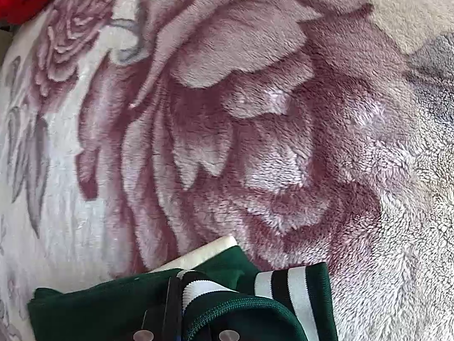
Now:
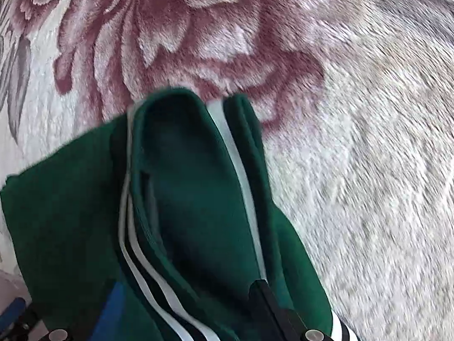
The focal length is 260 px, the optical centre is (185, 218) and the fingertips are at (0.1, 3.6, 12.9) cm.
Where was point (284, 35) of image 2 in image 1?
[341, 162]
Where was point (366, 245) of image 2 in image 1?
out of view
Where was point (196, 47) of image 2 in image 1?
[243, 174]
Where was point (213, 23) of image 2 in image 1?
[260, 142]
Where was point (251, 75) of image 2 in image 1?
[305, 212]
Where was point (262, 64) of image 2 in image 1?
[317, 199]
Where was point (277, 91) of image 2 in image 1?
[333, 233]
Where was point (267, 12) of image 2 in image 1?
[320, 130]
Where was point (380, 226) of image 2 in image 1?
out of view
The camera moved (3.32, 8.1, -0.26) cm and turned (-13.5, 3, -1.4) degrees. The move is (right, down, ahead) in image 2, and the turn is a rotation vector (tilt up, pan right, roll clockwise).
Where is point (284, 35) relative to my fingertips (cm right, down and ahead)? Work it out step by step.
Same point in image 1: (341, 162)
Lens distortion: too large to triangulate
Estimated depth ≈ 18.6 cm
Right of the camera ≈ 9.3 cm
Down from the camera ≈ -17.1 cm
Offset = (right, down, depth) - fingertips = (9.3, -17.1, 18.6) - (0.1, 3.6, 12.9) = (9.2, -20.7, 5.7) cm
Between the fingers? no
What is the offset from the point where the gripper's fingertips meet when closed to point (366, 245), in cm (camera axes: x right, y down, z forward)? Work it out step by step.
Same point in image 1: out of view, so can't triangulate
Estimated depth ≈ 17.8 cm
Right of the camera ≈ 15.2 cm
Down from the camera ≈ 2.3 cm
Offset = (right, down, depth) - fingertips = (15.2, 2.3, 17.8) - (0.1, 3.6, 12.9) = (15.1, -1.3, 4.9) cm
Between the fingers? no
